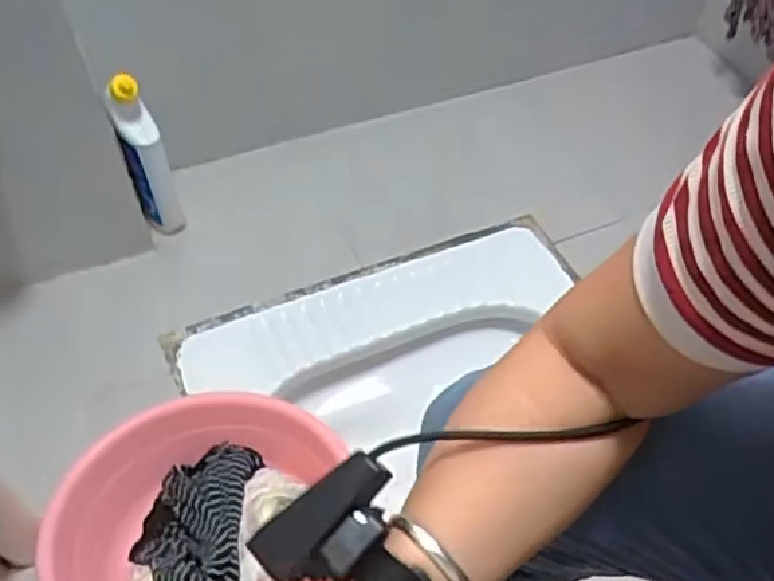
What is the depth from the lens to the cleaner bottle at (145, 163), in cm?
108.0
